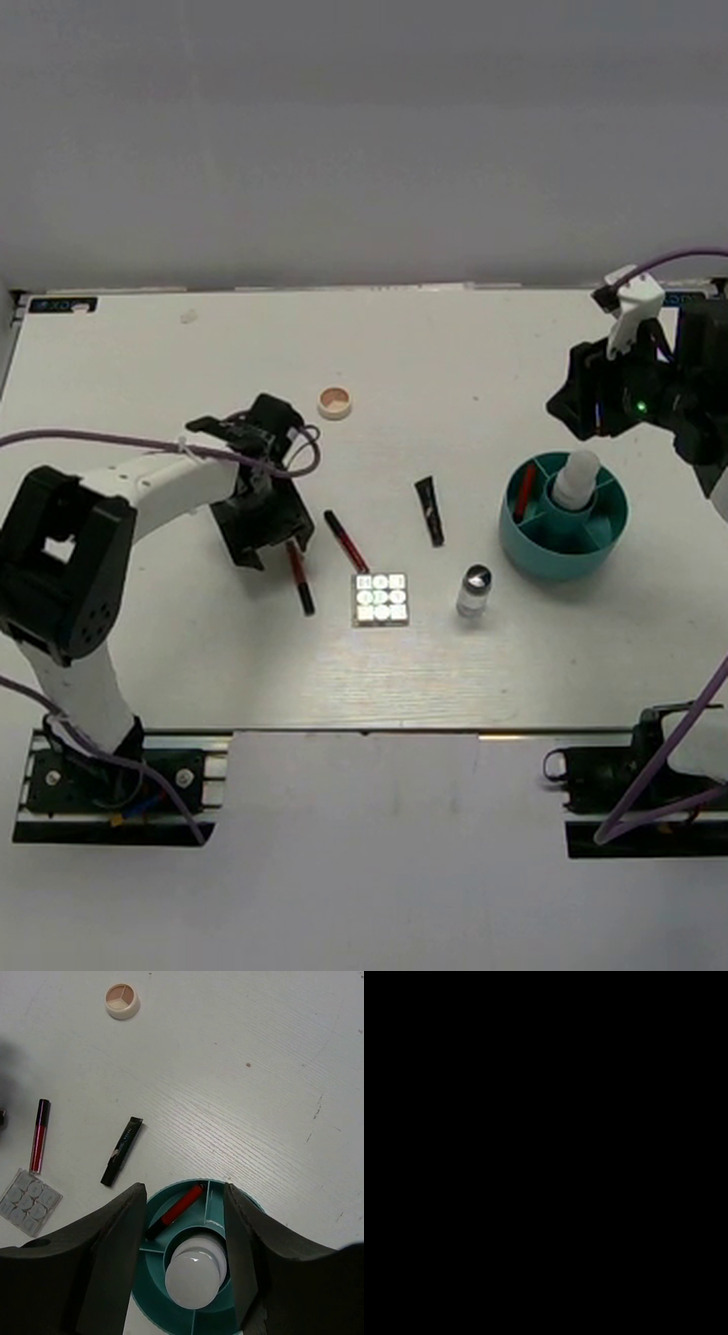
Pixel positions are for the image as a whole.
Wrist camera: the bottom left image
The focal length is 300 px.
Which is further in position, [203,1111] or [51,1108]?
[51,1108]

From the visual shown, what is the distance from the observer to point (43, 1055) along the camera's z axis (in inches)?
17.63

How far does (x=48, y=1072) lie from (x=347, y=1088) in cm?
41.9

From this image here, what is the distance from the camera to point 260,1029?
0.410 m

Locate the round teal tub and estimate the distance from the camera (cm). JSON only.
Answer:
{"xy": [207, 1186], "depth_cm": 28.9}

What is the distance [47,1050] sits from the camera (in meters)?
0.448

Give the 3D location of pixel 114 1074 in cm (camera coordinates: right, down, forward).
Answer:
(-9.5, -11.1, 42.7)

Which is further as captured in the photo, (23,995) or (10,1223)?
(23,995)

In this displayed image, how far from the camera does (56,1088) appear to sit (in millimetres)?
435

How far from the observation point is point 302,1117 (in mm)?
381

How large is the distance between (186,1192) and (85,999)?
0.345 m

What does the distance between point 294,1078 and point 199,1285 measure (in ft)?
1.014

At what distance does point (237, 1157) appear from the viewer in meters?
0.383

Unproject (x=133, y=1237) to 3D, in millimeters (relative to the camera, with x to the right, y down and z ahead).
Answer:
(-20, 35, 123)

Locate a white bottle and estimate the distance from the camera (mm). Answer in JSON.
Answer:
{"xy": [194, 1278], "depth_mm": 186}

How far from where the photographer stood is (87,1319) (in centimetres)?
7.6

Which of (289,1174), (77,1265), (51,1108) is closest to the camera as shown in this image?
(77,1265)

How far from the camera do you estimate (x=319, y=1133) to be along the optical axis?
14.73 inches

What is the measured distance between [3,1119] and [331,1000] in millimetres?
485
